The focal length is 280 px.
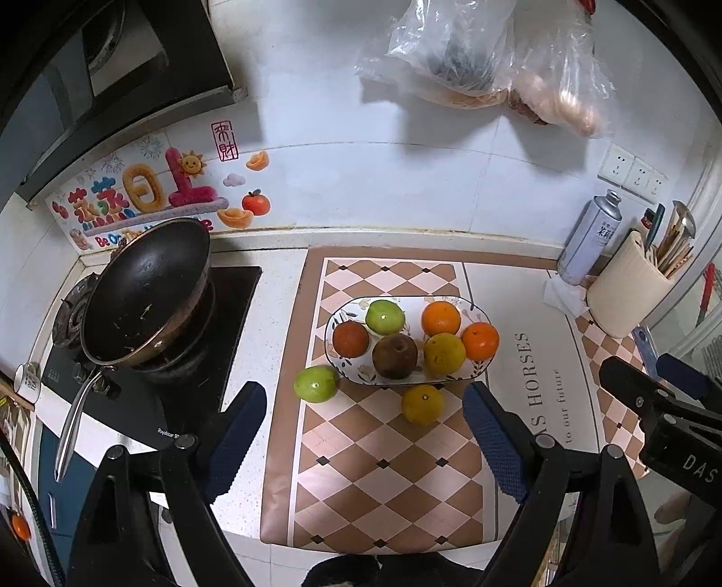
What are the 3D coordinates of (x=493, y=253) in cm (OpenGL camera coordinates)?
(29.8, 12.0, -56.9)

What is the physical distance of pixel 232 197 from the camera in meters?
0.49

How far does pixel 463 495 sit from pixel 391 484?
0.346ft

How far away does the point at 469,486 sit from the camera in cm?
30.5

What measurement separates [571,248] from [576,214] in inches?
3.21

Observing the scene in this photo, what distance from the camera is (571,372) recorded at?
1.292ft

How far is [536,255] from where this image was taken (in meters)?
0.56

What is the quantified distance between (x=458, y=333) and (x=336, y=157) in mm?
364

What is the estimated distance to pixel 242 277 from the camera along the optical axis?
0.53 metres

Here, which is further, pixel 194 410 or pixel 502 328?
pixel 502 328

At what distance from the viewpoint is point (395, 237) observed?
55.4 centimetres

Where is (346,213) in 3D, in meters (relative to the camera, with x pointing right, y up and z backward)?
(-0.030, 0.183, -0.526)

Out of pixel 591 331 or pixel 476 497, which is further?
pixel 591 331

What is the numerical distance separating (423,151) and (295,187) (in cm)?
24.1

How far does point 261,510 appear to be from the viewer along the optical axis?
0.29m

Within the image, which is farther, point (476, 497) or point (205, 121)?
point (205, 121)

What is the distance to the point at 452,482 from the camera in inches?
12.27

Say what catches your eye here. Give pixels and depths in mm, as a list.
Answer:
- oval patterned plate (469, 368): 396 mm
- yellow round citrus (423, 404): 331 mm
